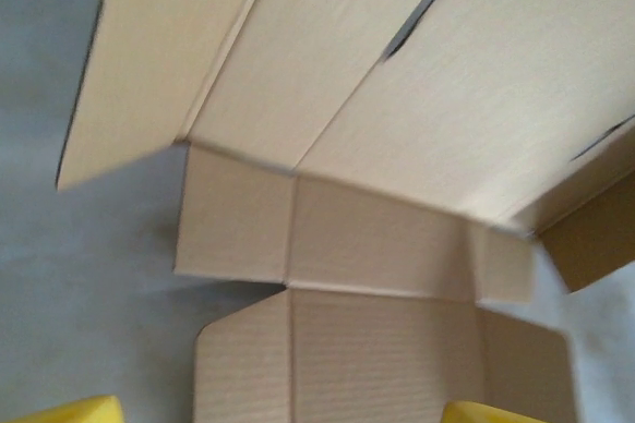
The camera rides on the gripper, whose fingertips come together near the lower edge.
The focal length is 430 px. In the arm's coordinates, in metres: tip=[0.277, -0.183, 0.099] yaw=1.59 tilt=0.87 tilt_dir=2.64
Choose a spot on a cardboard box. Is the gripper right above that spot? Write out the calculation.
Cardboard box: pixel (424, 135)
Where the gripper would land: (167, 403)
Offset right in the picture ~ 0.088 m
Offset up in the picture ~ 0.114 m
Picture right, in the arm's axes = (cos(yaw), sin(yaw)) = (cos(1.59), sin(1.59)) = (-0.019, 1.000)
Picture up, in the arm's axes = (-sin(yaw), cos(yaw)) = (-1.000, -0.019)
Move = offset right * picture right + offset up * picture up = 0.088 * (-0.019, 1.000) + 0.114 * (-1.000, -0.019) = (-0.116, 0.086) m
New position = tip + move = (0.277, -0.183) + (-0.116, 0.086) = (0.161, -0.097) m
Length of the move = sqrt((-0.116)**2 + 0.086**2) = 0.144 m
Lined up (within 0.02 m)? 0.144 >= 0.02, so no
